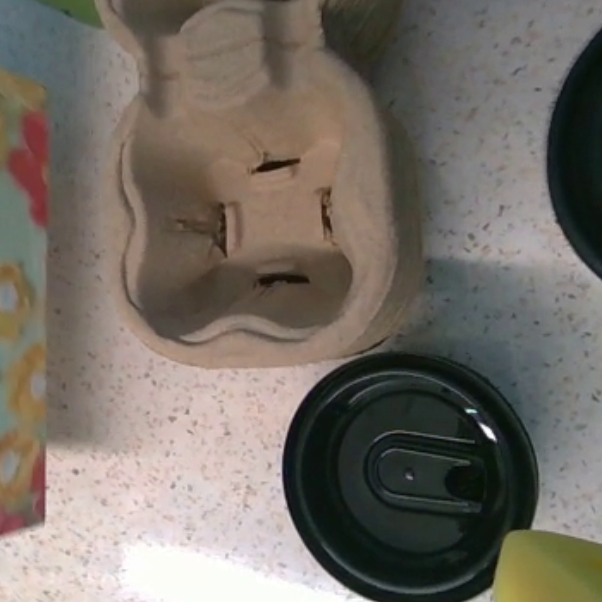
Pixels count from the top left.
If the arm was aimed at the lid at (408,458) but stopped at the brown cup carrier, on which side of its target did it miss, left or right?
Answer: Left
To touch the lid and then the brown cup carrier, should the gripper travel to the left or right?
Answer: Left
